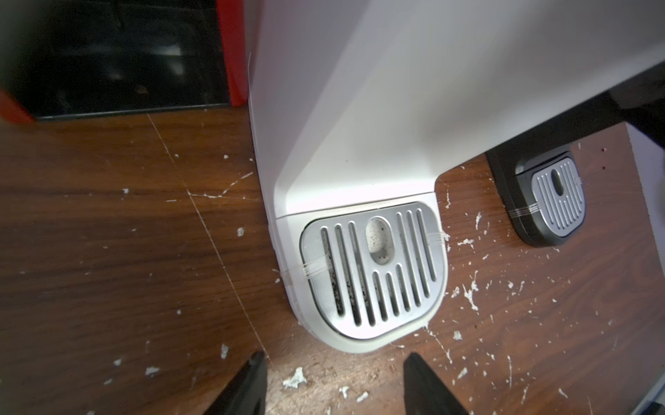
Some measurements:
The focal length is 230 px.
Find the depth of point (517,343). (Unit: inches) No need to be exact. About 9 inches
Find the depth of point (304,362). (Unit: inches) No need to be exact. About 6 inches
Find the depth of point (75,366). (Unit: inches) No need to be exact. About 4 inches
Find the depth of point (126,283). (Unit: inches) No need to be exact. About 4 inches
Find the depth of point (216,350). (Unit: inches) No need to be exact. About 5 inches
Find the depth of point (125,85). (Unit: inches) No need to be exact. About 5 inches
